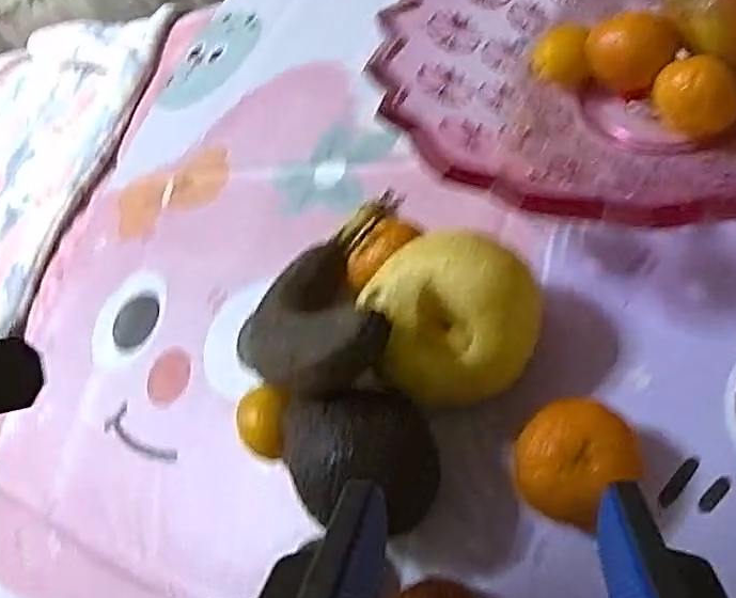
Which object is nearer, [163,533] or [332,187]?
[163,533]

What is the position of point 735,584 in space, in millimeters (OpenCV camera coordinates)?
(123, 100, 184)

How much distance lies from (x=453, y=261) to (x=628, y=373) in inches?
3.27

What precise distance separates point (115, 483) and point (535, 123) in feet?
0.96

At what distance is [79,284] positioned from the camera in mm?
444

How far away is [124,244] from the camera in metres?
0.44

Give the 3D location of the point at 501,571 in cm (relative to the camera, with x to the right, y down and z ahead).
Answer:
(4.7, 10.2, 22.6)

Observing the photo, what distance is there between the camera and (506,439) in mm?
250

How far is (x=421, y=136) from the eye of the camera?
25.8 centimetres

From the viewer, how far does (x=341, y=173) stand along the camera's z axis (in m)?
0.37

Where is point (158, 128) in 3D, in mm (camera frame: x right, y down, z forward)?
(-172, -135, 496)

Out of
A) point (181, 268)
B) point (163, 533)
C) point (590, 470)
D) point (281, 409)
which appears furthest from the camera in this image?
point (181, 268)

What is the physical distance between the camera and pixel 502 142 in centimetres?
28.3

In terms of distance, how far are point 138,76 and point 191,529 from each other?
0.68 metres

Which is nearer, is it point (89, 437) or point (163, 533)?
point (163, 533)

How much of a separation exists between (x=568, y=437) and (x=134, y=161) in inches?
16.17

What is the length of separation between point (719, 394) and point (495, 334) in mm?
90

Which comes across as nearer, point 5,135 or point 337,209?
point 337,209

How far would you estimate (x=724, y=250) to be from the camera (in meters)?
0.24

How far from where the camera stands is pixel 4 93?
1097 mm

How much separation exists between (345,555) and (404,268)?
0.503 ft

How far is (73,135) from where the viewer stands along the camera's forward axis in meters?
0.84

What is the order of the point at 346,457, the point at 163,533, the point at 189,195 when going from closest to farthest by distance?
1. the point at 346,457
2. the point at 163,533
3. the point at 189,195
